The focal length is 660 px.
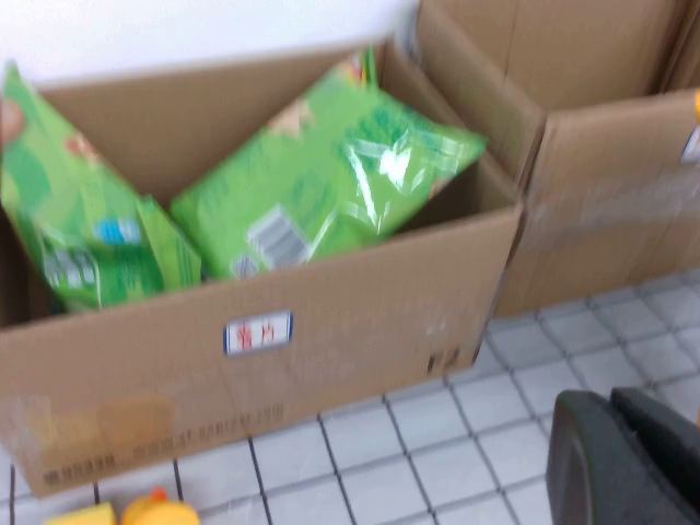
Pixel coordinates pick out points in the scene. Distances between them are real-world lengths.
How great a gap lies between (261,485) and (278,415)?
0.044 m

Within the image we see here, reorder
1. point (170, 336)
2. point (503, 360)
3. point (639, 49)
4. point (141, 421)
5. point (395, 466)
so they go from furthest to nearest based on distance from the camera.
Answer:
point (639, 49) → point (503, 360) → point (395, 466) → point (141, 421) → point (170, 336)

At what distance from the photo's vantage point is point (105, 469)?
40.2cm

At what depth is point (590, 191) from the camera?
0.434 metres

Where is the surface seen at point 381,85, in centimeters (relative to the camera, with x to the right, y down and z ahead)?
(2.8, -14.7, 52.5)

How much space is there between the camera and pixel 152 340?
13.04 inches

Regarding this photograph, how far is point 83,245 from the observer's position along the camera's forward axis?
0.340 meters

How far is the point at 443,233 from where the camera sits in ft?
1.192

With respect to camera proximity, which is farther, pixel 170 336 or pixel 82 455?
pixel 82 455

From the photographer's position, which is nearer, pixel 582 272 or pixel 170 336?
pixel 170 336

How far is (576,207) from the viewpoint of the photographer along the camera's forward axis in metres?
0.443

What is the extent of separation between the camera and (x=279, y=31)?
1.590 ft

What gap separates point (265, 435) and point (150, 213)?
7.40 inches

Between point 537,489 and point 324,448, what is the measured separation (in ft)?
0.459

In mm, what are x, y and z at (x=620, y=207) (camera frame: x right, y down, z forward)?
(190, -44, 460)

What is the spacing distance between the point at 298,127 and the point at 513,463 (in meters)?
0.263

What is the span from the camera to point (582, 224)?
0.461 meters

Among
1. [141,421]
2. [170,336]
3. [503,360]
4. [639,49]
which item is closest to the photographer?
[170,336]

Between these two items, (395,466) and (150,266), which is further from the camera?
(395,466)

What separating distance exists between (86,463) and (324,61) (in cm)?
31.9

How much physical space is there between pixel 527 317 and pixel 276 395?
22.6 cm

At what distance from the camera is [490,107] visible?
1.378ft

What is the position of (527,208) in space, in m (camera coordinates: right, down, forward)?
(0.117, -0.040, 0.426)
